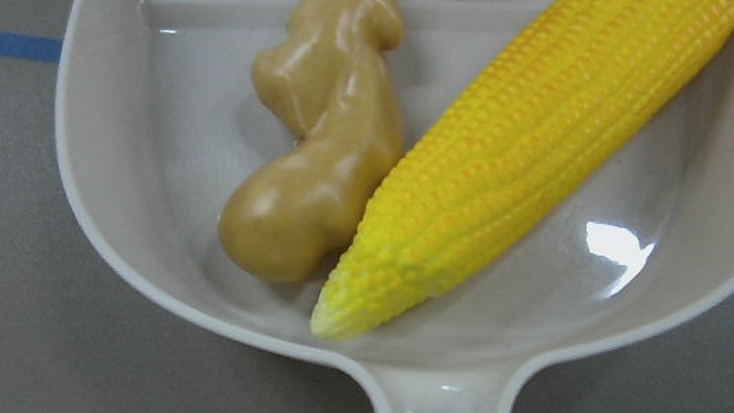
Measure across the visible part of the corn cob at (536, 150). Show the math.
Actual size ~ 4.7 cm
Endpoints: (472, 81), (574, 190)
Size in the image = sqrt((574 - 472)**2 + (190 - 81)**2) = 149 px
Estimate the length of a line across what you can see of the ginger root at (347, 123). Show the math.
Actual size ~ 4.5 cm
Endpoints: (265, 106), (400, 134)
Size in the image = sqrt((400 - 265)**2 + (134 - 106)**2) = 138 px
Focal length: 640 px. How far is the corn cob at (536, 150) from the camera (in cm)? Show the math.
Depth = focal length * actual size / size in the image = 640 * 4.7 / 149 = 20.2 cm
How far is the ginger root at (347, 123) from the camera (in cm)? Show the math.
Depth = focal length * actual size / size in the image = 640 * 4.5 / 138 = 20.9 cm
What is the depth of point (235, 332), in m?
0.166
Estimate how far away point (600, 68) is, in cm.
19.7
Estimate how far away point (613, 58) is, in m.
0.198
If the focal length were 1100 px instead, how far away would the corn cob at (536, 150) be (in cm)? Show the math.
Depth = focal length * actual size / size in the image = 1100 * 4.7 / 149 = 34.7 cm
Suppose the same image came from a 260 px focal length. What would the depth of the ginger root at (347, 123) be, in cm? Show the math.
Depth = focal length * actual size / size in the image = 260 * 4.5 / 138 = 8.5 cm
